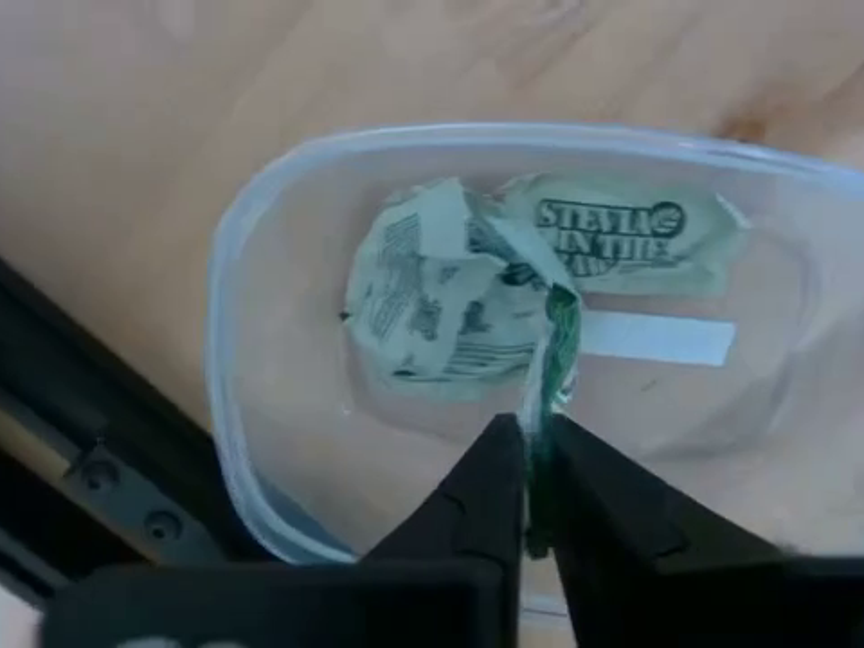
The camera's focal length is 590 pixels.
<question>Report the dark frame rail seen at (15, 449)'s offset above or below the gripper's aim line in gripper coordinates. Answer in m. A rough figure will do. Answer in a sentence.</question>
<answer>Move 0.04 metres down.</answer>
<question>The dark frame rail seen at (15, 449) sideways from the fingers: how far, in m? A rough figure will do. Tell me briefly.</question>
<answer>Looks like 0.15 metres left.</answer>
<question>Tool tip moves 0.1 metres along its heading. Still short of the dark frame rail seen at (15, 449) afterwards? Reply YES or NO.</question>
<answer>NO</answer>
